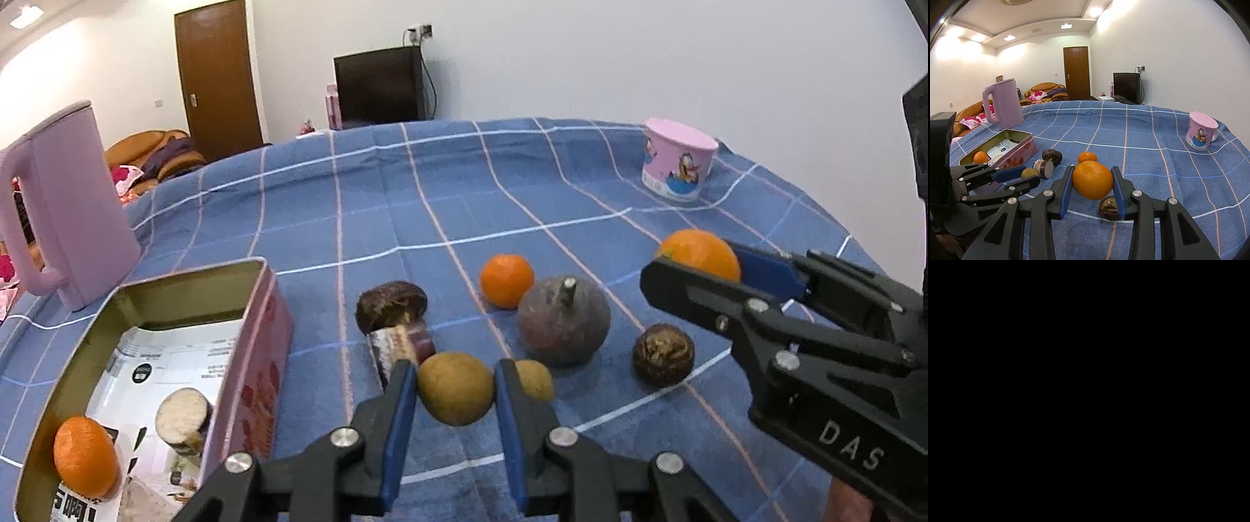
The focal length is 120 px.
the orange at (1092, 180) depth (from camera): 9.8 centimetres.
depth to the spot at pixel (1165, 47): 87.1 centimetres.
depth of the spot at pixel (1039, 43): 306.4 centimetres.
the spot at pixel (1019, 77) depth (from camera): 341.8 centimetres.
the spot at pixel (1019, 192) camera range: 11.5 centimetres.
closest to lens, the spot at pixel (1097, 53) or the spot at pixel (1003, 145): The spot at pixel (1003, 145).
